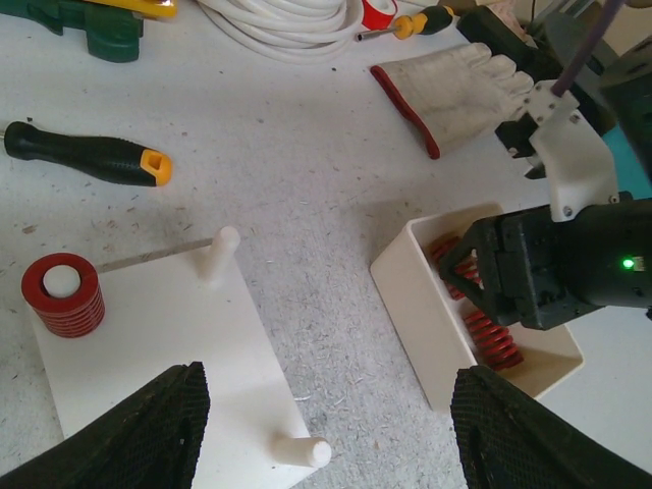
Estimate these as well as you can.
Question: The large red spring at (x=492, y=338) width, in mm? No need to be exact. Digits only.
Answer: 28

Question: distance from the white peg at (x=307, y=452) to the white base plate at (x=166, y=320), in mm? No need to be exact. Digits only.
Answer: 116

Question: Quick question, how long is the large red spring at (x=492, y=338), in mm? No need to be exact. Digits only.
Answer: 52

Question: Tell me which of the large red spring at (x=492, y=338) and the white peg at (x=307, y=452) sits nearer to the lens.
Answer: white peg

